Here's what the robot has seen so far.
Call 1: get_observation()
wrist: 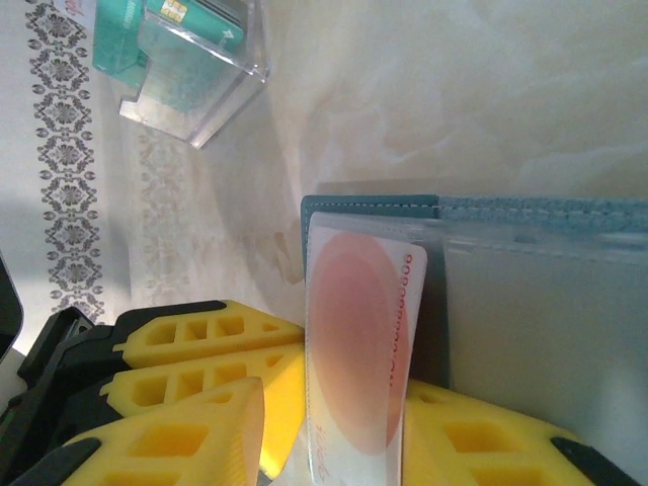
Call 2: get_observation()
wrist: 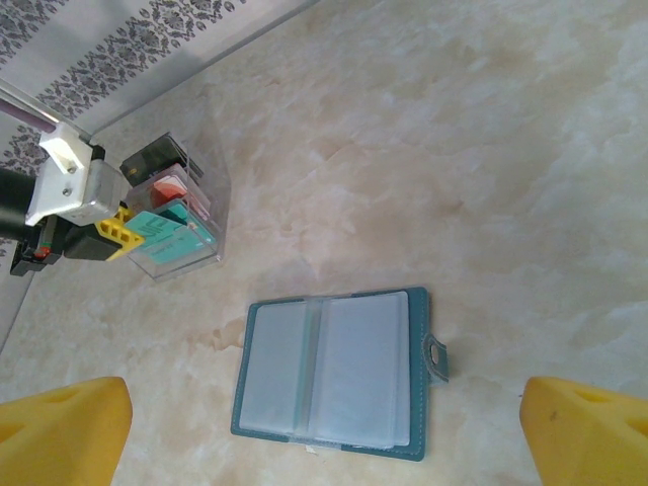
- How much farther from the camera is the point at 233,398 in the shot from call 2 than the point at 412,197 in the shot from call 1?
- 22.7 cm
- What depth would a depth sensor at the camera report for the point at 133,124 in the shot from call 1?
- 46.6 cm
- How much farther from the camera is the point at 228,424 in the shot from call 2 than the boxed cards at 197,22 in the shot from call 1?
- 16.1 cm
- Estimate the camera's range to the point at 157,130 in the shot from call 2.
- 63.0 cm
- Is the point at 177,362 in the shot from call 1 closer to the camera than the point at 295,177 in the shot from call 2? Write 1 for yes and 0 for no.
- 1
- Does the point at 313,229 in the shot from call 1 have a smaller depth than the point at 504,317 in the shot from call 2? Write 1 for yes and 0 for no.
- 1
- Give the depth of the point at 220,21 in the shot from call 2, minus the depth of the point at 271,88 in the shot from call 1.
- 41.7 cm
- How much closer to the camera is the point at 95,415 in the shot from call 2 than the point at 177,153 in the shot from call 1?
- 21.8 cm
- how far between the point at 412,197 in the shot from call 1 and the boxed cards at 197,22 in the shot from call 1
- 11.9 cm
